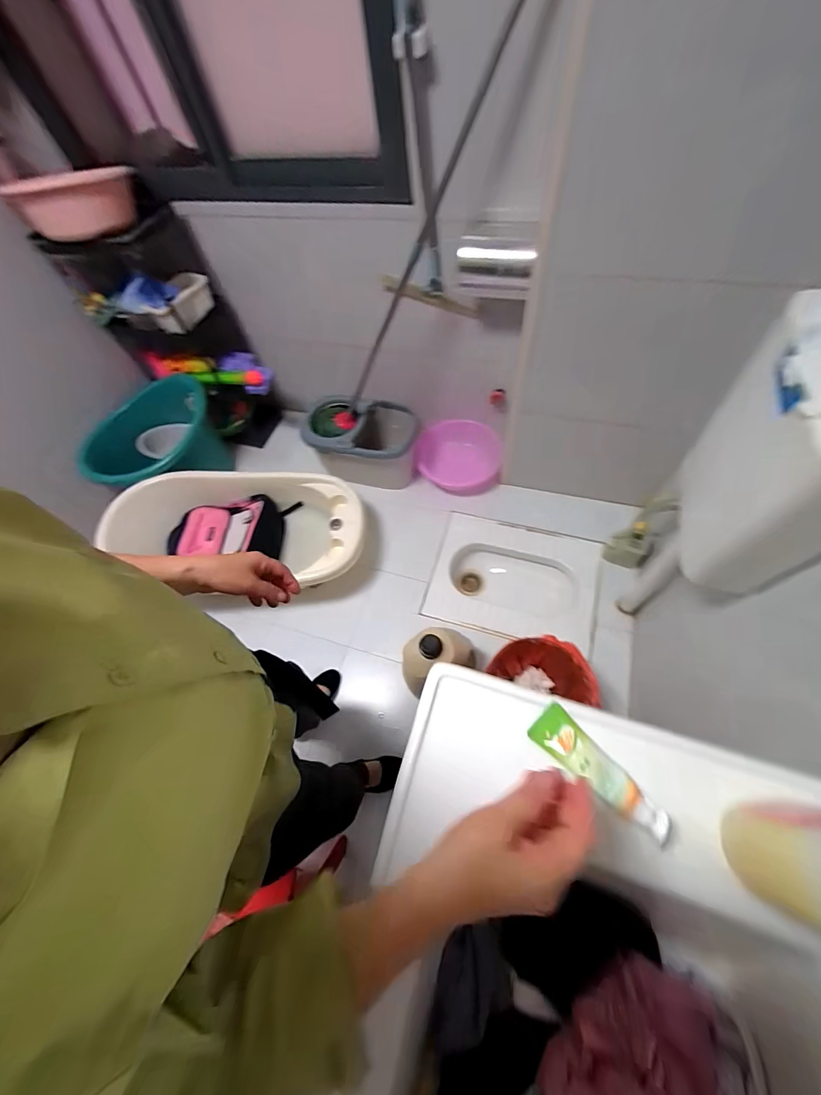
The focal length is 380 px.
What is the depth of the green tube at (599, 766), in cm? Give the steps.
Edge pixels: (539, 715), (667, 844)
Actual size ≈ 17.2 cm
Size in pixels = sqrt((667 - 539)^2 + (844 - 715)^2) = 182 px
Depth = focal length * actual size / size in pixels = 380 * 17.2 / 182 = 35.9 cm
